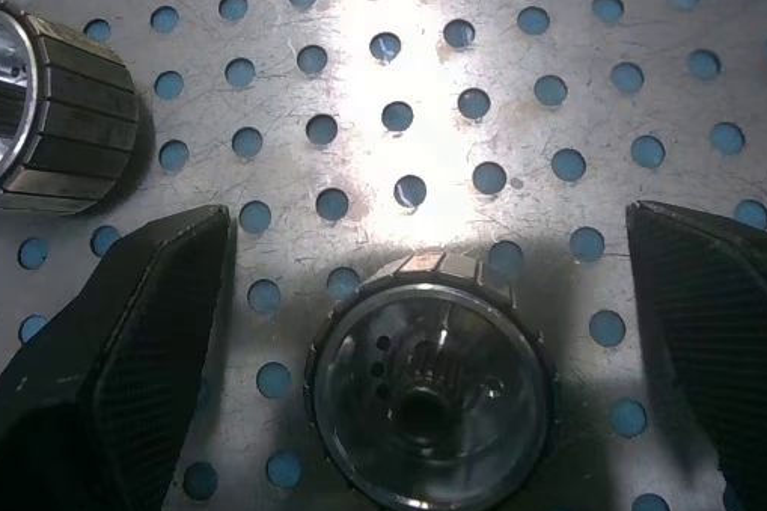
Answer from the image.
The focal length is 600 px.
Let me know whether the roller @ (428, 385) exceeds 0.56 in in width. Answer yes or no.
Yes.

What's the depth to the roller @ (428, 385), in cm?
8.2 cm.

